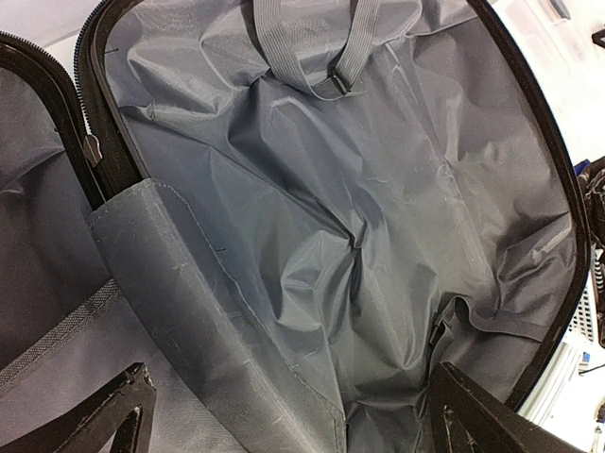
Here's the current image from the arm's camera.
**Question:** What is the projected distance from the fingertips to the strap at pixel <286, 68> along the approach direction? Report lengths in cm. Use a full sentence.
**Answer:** Only counting the approach direction, the strap at pixel <286, 68> is forward of the fingertip plane by 19.3 centimeters.

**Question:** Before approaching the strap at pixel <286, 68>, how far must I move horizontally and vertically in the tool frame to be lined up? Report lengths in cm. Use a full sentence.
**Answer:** It's 0.6 centimeters left and 9.6 centimeters up in the gripper's frame.

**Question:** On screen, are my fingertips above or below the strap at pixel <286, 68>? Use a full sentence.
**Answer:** The fingertips appear below the strap at pixel <286, 68> in the image.

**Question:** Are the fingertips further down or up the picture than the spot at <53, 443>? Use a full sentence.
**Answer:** In the picture, the fingertips appear further up.

